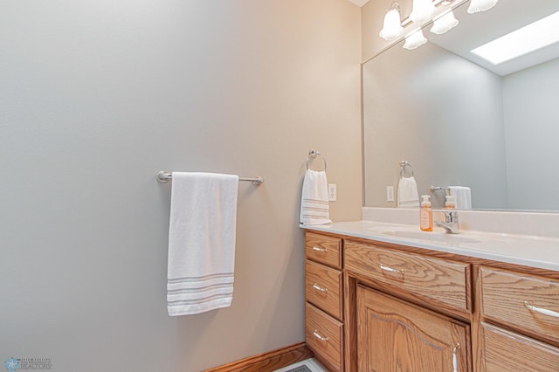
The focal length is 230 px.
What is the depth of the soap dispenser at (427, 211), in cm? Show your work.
Opposite edges: (426, 194), (426, 231)
Physical size ≈ 18.9 cm
Apparent size = 231 − 194 = 37 px
Distance from the camera = focal length × physical size / apparent size = 230 × 18.9 / 37 = 117.5 cm
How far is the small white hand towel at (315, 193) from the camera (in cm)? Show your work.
Opposite edges: (315, 170), (315, 225)
Physical size ≈ 32.9 cm
Apparent size = 225 − 170 = 55 px
Distance from the camera = focal length × physical size / apparent size = 230 × 32.9 / 55 = 137.6 cm
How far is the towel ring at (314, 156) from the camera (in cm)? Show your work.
Opposite edges: (310, 149), (326, 171)
Physical size ≈ 17.2 cm
Apparent size = √((326 − 310)² + (171 − 149)²) = 27 px
Distance from the camera = focal length × physical size / apparent size = 230 × 17.2 / 27 = 146.5 cm
